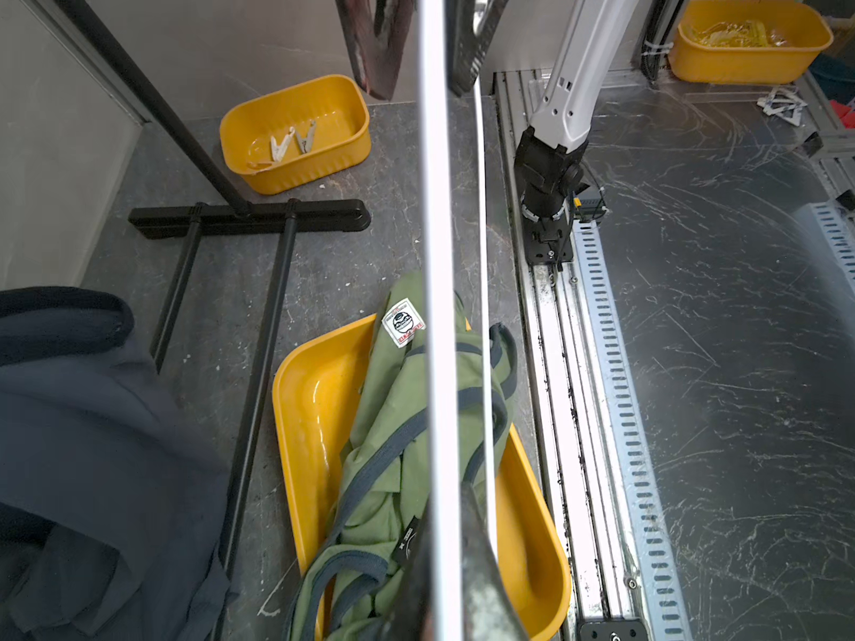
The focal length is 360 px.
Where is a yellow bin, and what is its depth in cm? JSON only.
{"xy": [325, 101], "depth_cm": 68.2}
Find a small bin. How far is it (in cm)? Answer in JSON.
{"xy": [728, 65], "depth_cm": 64.4}
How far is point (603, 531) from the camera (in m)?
0.415
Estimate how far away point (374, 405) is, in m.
0.384
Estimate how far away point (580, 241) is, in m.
0.568
